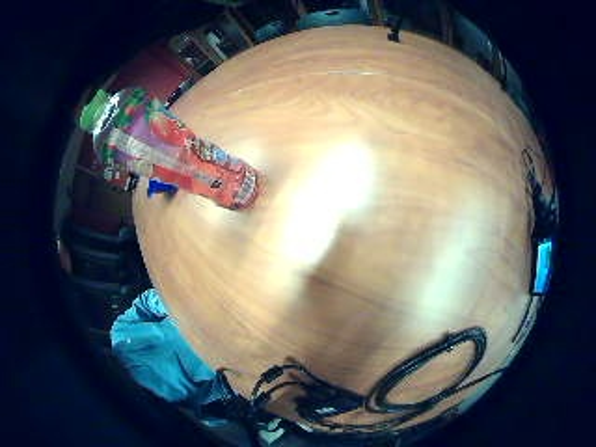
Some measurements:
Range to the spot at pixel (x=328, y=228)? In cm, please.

It's about 13.9 cm away.

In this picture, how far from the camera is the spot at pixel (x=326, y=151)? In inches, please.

6.1 in, roughly.

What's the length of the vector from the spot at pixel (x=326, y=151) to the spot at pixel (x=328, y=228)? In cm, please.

My estimate is 8.9 cm.

